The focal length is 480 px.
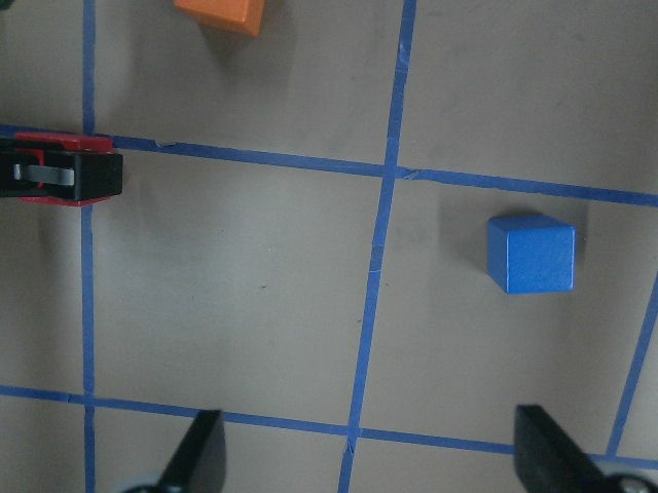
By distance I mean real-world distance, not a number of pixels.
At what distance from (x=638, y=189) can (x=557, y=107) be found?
0.312ft

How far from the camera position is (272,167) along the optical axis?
38.8cm

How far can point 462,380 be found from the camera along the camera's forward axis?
1.394 ft

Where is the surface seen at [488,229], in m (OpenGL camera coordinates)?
(0.128, 0.014, -0.389)

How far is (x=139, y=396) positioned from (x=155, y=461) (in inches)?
2.72

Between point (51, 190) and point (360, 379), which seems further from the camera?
point (360, 379)

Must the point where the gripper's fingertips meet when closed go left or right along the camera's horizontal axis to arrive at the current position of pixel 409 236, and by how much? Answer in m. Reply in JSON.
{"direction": "right", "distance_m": 0.053}

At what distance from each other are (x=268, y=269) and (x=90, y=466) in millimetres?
268

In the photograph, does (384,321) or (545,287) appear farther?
(384,321)

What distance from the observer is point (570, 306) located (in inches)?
15.97

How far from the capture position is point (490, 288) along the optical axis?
40.4cm

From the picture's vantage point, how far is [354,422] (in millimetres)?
438

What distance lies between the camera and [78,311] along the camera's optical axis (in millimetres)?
422

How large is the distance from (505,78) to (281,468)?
0.39 meters

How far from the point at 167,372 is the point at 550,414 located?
0.35 meters

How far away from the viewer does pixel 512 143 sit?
1.235 feet

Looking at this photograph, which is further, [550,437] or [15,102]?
[15,102]

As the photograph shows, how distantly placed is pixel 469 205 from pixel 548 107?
0.10m

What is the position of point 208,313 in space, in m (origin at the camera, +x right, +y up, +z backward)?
(-0.108, -0.059, -0.418)

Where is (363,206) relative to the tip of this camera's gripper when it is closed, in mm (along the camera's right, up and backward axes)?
(15, 90, -232)

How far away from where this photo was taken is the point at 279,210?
39.5cm

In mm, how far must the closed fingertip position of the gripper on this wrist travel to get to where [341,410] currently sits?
290

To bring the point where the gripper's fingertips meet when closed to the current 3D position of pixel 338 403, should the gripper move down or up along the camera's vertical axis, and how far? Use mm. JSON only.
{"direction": "down", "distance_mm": 85}

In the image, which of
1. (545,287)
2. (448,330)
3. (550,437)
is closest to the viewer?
(550,437)

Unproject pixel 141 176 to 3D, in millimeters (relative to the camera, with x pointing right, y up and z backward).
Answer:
(-156, 58, -393)

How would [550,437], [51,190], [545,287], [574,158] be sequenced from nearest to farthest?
1. [550,437]
2. [51,190]
3. [545,287]
4. [574,158]

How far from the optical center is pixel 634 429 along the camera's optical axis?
43.0 cm
